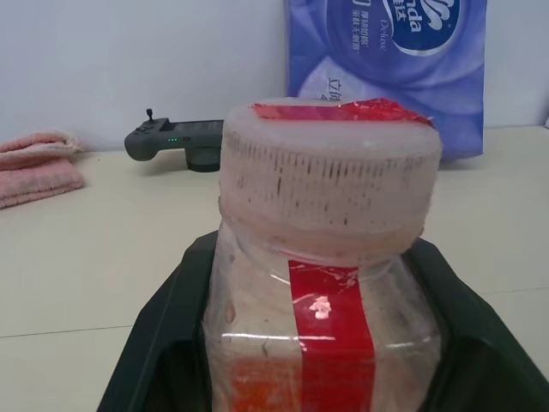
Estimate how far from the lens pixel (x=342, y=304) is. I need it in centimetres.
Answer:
6.1 centimetres
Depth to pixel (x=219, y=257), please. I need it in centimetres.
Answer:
7.0 centimetres
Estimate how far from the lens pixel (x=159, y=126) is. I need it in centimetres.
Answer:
44.5 centimetres
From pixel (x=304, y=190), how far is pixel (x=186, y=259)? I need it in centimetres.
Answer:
3.3 centimetres
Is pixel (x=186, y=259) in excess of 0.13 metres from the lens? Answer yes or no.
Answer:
No
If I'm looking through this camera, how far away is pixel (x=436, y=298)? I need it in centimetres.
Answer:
6.4 centimetres
